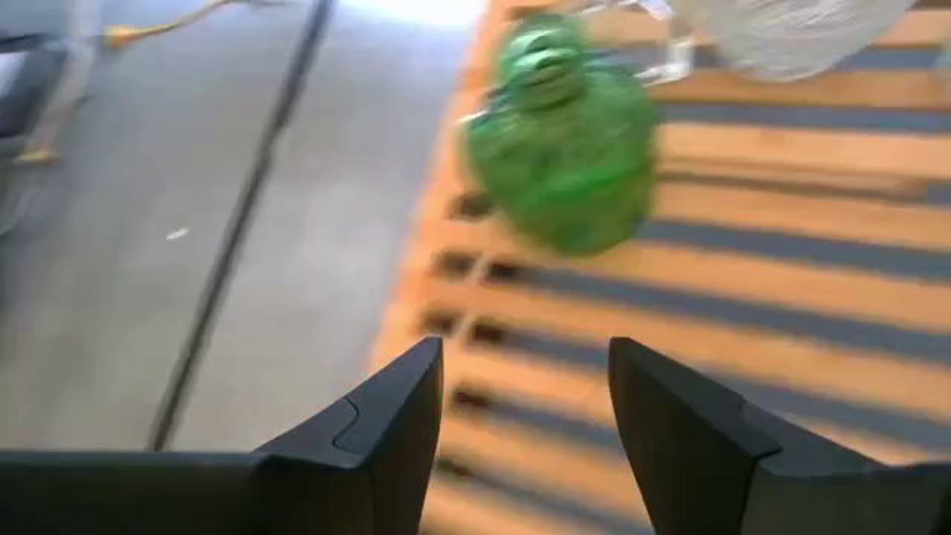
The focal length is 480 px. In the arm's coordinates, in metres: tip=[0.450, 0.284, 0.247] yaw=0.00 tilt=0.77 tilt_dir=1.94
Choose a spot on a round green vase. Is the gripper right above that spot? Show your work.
Round green vase: at (565, 134)
Going straight down, the gripper lands at: (575, 393)
Gap right in the image ≈ 0.011 m, after correcting for the viewing angle (in raw pixels, the point is left of the landing spot)
Gap up in the image ≈ 0.070 m
Image right, in the arm's axes = (cos(yaw), sin(yaw)) = (cos(0.00), sin(0.00)) = (1.000, 0.000)
Image up, in the arm's axes = (-sin(yaw), cos(yaw)) = (0.000, 1.000)
Move = gap right * image right + gap up * image up = 0.011 * (1.000, 0.000) + 0.070 * (0.000, 1.000) = (0.011, 0.070) m
Goal = tip + move = (0.450, 0.284) + (0.011, 0.070) = (0.461, 0.354) m
Distance to move = sqrt(0.011^2 + 0.070^2) = 0.071 m
Lined up (within 0.02 m)? 0.071 >= 0.02, so no
